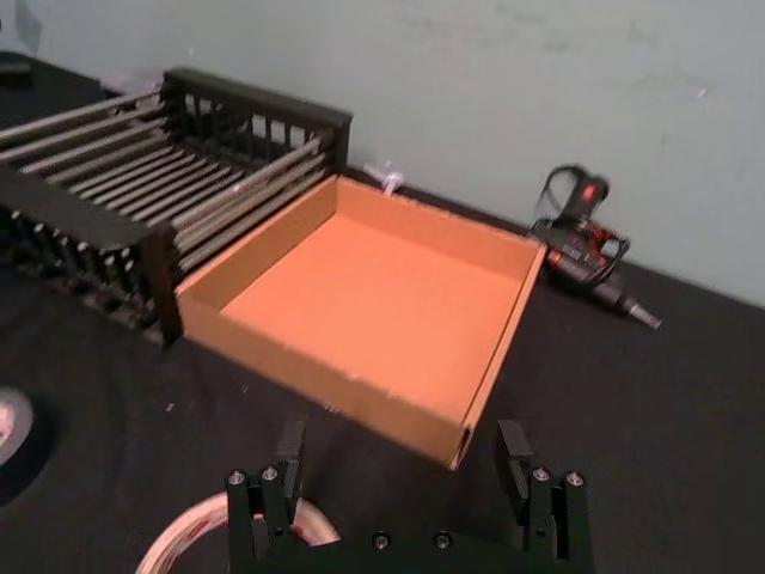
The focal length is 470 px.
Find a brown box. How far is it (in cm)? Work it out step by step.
Position in the image: (378, 304)
Endpoints: (237, 243), (502, 359)
Apparent size = √((502 − 237)² + (359 − 243)²) = 289 px
Physical size ≈ 20.0 cm
Distance = focal length × physical size ÷ apparent size = 470 × 20.0 ÷ 289 = 32.5 cm
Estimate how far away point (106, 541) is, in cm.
21.6
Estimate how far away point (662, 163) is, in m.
0.401
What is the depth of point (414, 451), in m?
0.268
